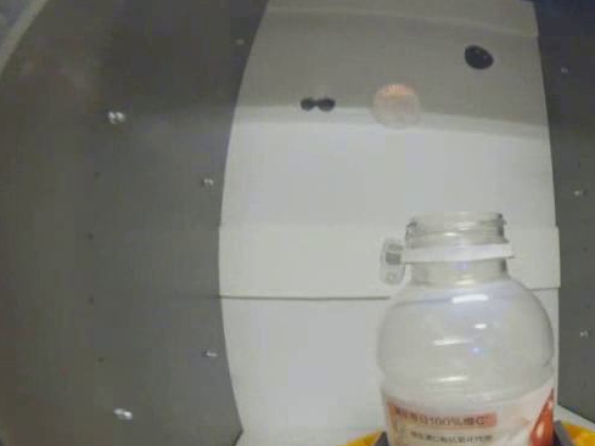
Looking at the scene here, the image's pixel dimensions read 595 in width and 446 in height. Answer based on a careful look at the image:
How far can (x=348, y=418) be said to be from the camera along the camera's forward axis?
0.368 meters

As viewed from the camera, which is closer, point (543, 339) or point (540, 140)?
point (543, 339)

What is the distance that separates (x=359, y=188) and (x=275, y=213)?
9.0 cm

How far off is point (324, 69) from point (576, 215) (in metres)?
0.335

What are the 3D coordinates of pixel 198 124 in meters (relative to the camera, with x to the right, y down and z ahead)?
(-0.088, -0.089, 0.313)

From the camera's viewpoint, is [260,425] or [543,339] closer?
[543,339]

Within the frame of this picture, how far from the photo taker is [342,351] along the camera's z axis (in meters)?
0.376

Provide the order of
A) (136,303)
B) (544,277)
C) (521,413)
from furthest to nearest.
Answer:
1. (544,277)
2. (136,303)
3. (521,413)

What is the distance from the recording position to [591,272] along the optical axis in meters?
0.291

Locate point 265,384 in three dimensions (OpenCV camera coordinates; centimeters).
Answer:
(-4.6, 18.6, 37.8)

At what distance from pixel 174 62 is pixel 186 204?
4.76 inches

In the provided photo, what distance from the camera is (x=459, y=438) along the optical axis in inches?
3.58

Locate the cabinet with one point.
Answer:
(86, 270)

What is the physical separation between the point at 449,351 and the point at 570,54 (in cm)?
42.0

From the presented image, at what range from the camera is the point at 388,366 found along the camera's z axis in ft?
0.375

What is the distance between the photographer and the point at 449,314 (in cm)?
10.5

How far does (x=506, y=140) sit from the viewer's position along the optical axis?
38.7cm

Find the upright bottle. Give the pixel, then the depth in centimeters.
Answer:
[470,404], 9.0 centimeters

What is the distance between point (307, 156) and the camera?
400 mm
